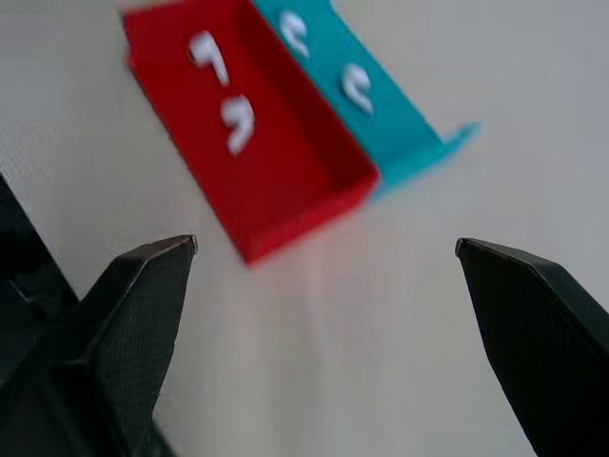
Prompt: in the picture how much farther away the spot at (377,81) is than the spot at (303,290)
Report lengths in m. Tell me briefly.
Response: The range offset of the spot at (377,81) beyond the spot at (303,290) is 0.071 meters.

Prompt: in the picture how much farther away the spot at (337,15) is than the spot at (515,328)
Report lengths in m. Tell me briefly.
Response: The range offset of the spot at (337,15) beyond the spot at (515,328) is 0.211 meters.

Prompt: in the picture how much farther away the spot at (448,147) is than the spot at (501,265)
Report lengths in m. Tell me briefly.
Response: The range offset of the spot at (448,147) beyond the spot at (501,265) is 0.159 meters.

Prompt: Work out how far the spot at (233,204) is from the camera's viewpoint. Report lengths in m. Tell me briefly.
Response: Relative to the camera, the spot at (233,204) sits at a depth of 0.208 meters.

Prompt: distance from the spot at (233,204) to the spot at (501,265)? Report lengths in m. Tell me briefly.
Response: The real-world distance between the spot at (233,204) and the spot at (501,265) is approximately 0.152 meters.

